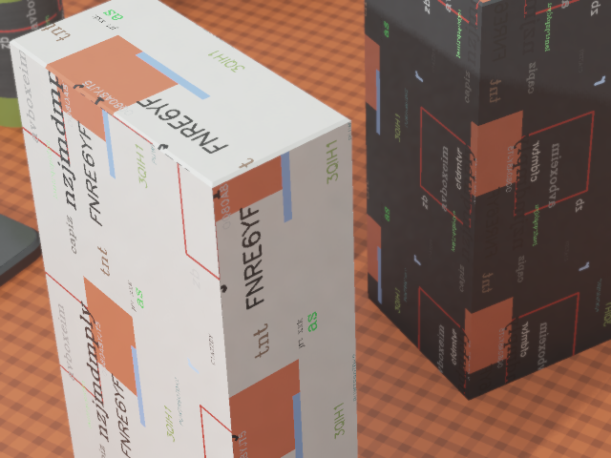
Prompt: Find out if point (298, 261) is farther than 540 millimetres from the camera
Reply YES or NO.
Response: NO

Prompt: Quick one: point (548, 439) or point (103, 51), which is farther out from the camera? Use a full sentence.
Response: Comparing point (103, 51) with point (548, 439), the object at greater depth is point (548, 439).

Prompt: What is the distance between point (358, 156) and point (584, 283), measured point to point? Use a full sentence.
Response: In the real scene, point (358, 156) and point (584, 283) are separated by 152 millimetres, point to point.

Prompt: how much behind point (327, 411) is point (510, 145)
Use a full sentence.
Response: Point (510, 145) is more remote from the camera than point (327, 411) by 74 millimetres.

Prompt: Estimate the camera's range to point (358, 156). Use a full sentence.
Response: The depth of point (358, 156) is 705 millimetres.

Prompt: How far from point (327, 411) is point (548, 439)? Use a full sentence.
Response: The segment joining point (548, 439) and point (327, 411) has a length of 138 millimetres.

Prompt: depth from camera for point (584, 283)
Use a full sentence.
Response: The depth at point (584, 283) is 582 millimetres.

